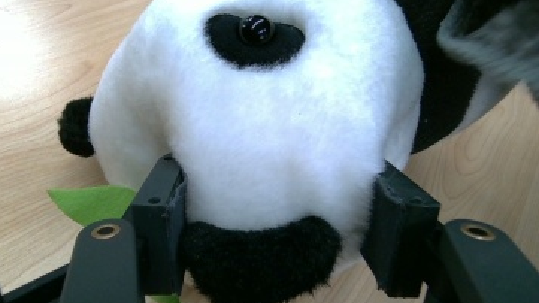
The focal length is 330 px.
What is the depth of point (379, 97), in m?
0.096
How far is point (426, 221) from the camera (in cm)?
7.2
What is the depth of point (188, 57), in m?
0.098
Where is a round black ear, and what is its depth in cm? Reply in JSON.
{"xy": [75, 127], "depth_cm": 14.5}
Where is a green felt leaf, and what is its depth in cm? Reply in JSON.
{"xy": [90, 202], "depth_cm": 12.5}
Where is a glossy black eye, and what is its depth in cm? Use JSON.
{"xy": [256, 27], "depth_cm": 9.9}
